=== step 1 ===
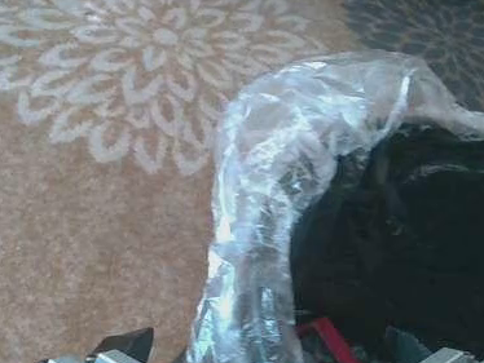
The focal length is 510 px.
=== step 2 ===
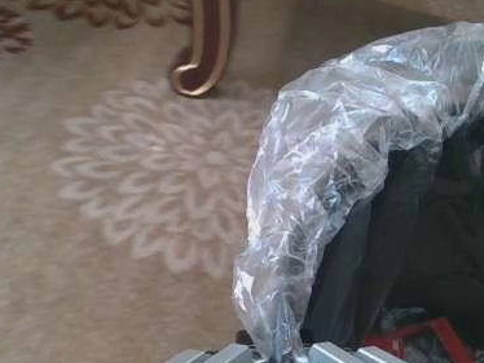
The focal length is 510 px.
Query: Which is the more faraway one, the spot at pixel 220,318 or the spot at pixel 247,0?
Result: spot at pixel 247,0
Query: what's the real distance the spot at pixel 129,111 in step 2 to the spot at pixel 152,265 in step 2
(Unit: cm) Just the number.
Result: 30.8
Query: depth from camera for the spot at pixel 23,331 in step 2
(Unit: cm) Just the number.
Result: 51.9
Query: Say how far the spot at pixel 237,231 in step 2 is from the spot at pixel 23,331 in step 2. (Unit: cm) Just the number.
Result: 28.5
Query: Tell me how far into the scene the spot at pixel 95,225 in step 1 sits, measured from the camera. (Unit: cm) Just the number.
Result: 46.9
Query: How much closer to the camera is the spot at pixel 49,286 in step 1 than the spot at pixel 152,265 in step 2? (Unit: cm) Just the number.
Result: 19.0
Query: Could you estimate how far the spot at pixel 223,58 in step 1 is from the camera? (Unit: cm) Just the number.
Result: 66.6
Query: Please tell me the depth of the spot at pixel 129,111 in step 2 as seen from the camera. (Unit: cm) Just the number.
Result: 82.3
